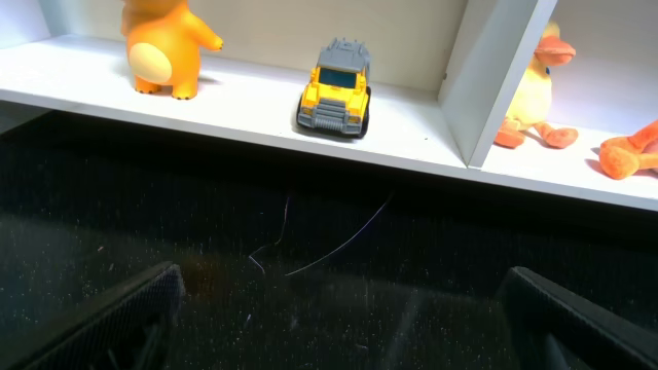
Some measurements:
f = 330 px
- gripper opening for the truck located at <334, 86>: 5.4 cm
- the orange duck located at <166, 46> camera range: 29.6 cm
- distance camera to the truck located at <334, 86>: 28.6 cm
